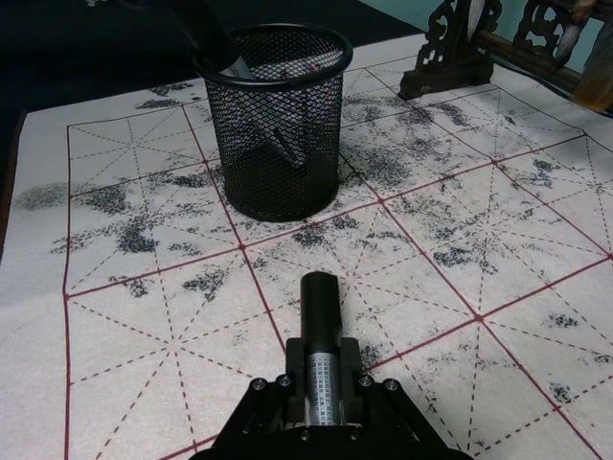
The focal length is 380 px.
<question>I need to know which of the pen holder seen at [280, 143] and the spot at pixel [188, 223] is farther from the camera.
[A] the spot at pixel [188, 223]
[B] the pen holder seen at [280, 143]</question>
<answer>A</answer>
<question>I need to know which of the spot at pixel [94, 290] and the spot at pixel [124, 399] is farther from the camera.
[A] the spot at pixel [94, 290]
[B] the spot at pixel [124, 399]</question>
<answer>A</answer>
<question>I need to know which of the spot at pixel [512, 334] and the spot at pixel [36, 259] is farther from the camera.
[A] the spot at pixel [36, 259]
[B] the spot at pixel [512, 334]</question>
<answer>A</answer>
